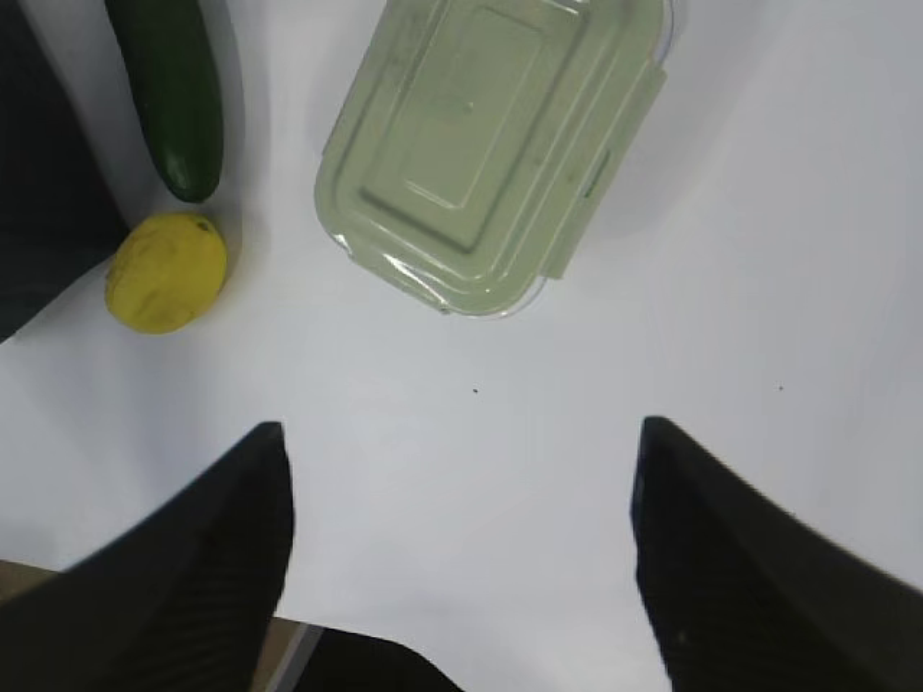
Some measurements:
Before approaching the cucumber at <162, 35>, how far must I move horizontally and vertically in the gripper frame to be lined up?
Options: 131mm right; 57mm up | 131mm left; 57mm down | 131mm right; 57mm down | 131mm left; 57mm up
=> 131mm left; 57mm up
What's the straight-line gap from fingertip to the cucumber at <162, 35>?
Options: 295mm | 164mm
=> 295mm
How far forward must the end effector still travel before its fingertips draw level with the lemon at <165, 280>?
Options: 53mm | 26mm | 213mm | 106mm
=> 213mm
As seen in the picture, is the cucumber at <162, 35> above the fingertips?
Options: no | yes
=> yes
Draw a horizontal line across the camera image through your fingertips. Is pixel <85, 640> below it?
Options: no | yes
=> yes
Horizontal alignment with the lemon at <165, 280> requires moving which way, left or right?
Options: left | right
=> left
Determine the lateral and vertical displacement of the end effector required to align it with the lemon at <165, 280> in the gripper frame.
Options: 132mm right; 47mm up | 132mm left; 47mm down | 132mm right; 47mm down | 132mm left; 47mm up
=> 132mm left; 47mm down
